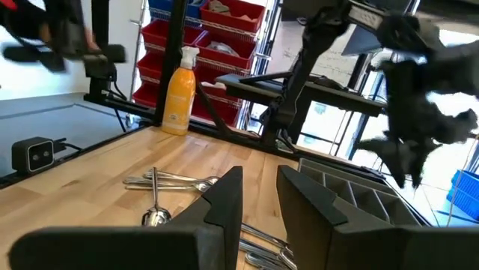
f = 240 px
Operator: If a pointer landed on the spoon seen at x=157, y=217 when it was meant for the shiny handle seen at x=247, y=228, which direction would correct it, left or right?
Robot: right
Operator: If an outpainting tool extended the scene outward past the spoon seen at x=157, y=217, away from the shiny handle seen at x=247, y=228, which border would grow, right or left?
Robot: left
